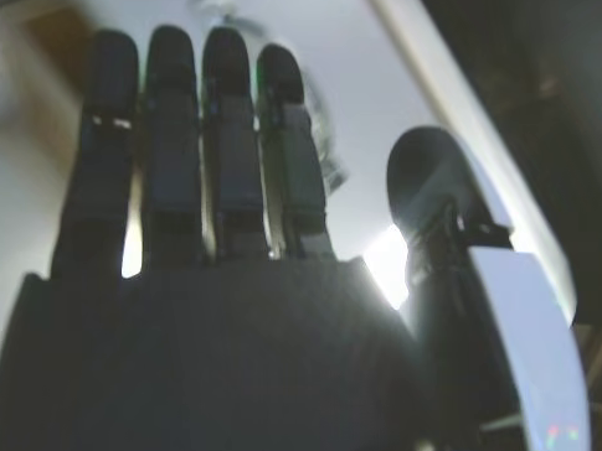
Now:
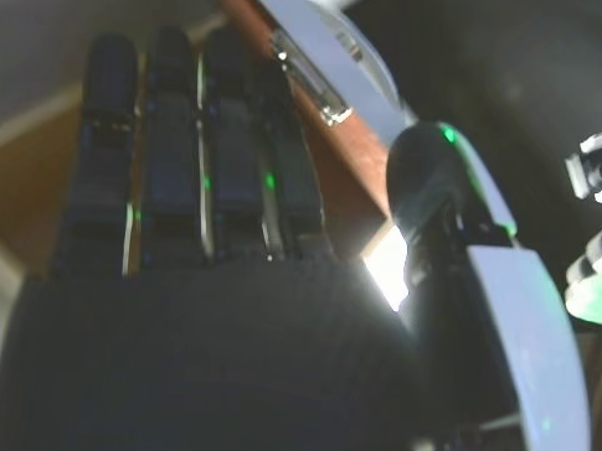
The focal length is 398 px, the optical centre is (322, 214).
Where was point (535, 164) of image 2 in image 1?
[575, 144]
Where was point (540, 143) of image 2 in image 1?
[584, 123]
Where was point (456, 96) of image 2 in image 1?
[506, 63]
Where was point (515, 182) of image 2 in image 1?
[551, 161]
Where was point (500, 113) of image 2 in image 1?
[549, 87]
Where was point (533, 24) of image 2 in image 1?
out of view
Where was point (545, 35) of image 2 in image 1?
out of view
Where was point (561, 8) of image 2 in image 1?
out of view
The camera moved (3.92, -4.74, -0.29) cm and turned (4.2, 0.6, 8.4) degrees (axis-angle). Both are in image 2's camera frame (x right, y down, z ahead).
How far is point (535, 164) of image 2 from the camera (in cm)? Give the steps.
Same point in image 1: (575, 144)
Lens distortion: too large to triangulate
Depth by eye ≈ 72.2 cm
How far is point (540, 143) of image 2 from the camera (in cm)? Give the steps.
Same point in image 1: (584, 123)
Lens distortion: too large to triangulate
Depth by eye ≈ 70.1 cm
